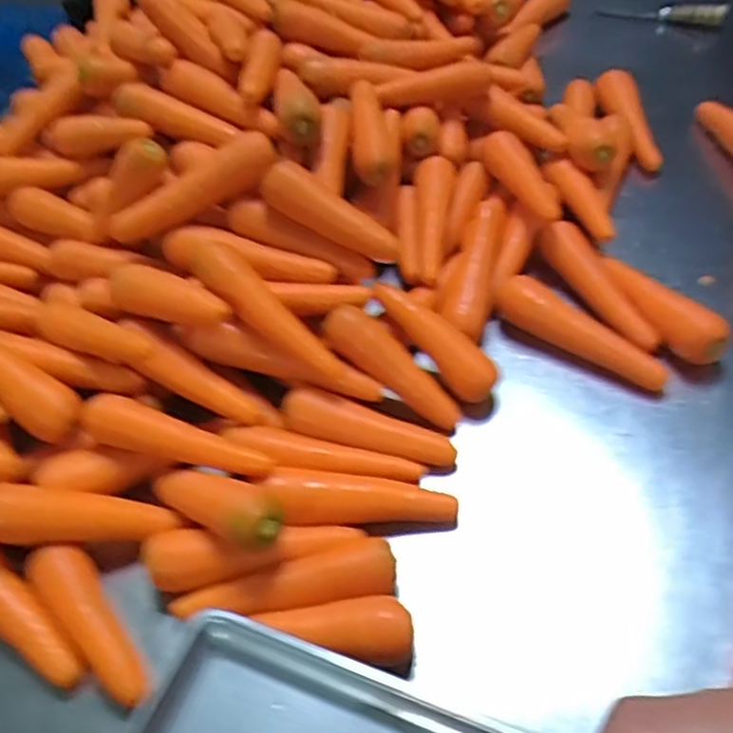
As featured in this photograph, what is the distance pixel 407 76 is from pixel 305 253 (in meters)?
0.264

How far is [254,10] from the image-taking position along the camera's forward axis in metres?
0.820

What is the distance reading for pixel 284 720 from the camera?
386mm

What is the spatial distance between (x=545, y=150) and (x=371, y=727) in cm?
65.4

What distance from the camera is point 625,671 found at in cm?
50.5

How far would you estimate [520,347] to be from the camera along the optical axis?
27.05 inches

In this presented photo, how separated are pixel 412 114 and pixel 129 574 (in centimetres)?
56.7

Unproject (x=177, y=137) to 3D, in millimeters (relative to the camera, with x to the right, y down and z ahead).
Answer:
(-205, -248, 748)

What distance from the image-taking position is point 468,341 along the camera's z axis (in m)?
0.643

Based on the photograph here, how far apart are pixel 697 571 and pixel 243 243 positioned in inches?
18.99

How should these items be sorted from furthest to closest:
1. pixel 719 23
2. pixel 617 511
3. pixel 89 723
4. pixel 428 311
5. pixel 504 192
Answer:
pixel 719 23
pixel 504 192
pixel 428 311
pixel 617 511
pixel 89 723

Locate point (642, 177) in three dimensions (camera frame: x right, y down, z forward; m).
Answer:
(0.335, -0.230, 0.841)

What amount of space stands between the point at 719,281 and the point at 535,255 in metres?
0.189

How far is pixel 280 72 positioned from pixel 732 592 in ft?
2.160

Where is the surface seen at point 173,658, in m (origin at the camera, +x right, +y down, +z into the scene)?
(-0.143, 0.216, 0.512)

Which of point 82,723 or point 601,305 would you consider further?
point 601,305

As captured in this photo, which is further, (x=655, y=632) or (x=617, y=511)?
(x=617, y=511)

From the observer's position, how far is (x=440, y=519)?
564 millimetres

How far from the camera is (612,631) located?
525mm

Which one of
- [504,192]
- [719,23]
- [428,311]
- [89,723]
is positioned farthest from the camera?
[719,23]

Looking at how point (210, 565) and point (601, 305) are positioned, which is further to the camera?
point (601, 305)

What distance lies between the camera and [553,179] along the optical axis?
30.46 inches

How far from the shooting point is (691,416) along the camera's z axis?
625 mm
